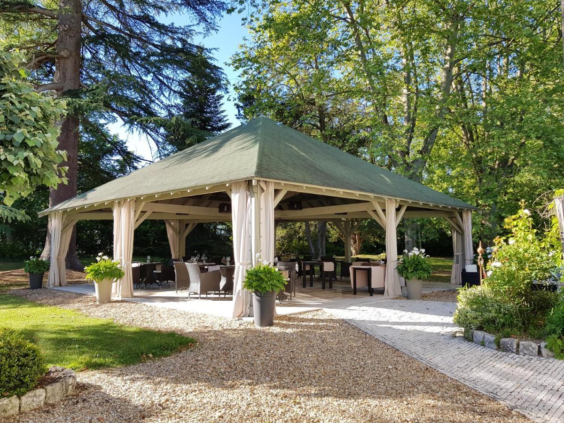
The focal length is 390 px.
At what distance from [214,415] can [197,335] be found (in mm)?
2689

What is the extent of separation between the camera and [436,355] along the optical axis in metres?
4.75

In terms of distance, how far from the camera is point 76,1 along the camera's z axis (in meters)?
15.9

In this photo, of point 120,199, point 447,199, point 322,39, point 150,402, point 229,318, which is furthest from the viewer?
point 322,39

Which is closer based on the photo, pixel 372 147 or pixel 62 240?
pixel 62 240

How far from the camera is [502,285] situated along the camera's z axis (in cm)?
535

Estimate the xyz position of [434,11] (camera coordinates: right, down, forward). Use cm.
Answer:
(598, -784, 1527)

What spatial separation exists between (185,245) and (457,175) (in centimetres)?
1210

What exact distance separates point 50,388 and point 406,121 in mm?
15886

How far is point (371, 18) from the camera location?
15.6 meters

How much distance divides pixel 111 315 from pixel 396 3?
1576cm

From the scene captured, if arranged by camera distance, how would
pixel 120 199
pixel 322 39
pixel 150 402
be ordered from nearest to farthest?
pixel 150 402
pixel 120 199
pixel 322 39

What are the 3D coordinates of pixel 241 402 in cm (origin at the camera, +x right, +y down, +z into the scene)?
(-35, 164, 336)

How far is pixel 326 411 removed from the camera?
10.5 feet

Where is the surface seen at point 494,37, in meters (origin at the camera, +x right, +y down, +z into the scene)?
(8.24, -6.74, 15.16)

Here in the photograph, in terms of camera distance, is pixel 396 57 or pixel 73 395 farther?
pixel 396 57

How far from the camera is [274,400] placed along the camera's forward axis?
3.41 m

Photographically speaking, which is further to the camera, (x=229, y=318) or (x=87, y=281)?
(x=87, y=281)

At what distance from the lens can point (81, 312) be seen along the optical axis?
7.69 metres

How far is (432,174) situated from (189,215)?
1075cm

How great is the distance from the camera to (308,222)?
20219 millimetres

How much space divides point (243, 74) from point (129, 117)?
18.3ft

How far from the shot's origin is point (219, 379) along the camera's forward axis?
3.90 meters
